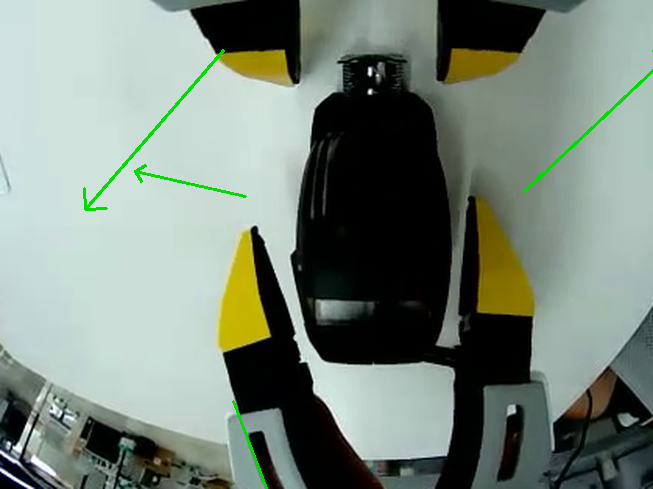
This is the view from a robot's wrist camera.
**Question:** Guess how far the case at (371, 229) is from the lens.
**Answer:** 8.4 cm

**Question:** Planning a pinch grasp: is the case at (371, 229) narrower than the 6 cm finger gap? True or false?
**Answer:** true

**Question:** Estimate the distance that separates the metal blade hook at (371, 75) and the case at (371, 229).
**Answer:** 6.3 cm

